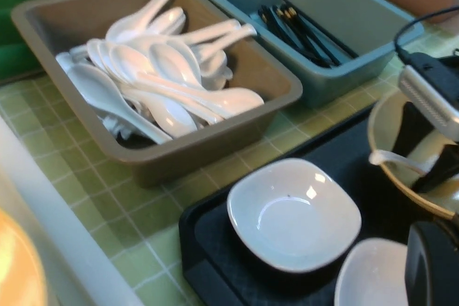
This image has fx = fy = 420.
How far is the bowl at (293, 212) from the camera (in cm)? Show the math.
True span ≈ 12.6 cm
Edge pixels: (256, 170), (330, 261)
Span in pixels = √((330 - 256)² + (261 - 170)²) = 117 px
Distance from the camera = focal length × true span / span in pixels = 420 × 12.6 / 117 = 45.2 cm
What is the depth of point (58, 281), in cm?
25.6
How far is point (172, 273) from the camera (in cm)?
39.7
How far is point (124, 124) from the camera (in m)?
0.489
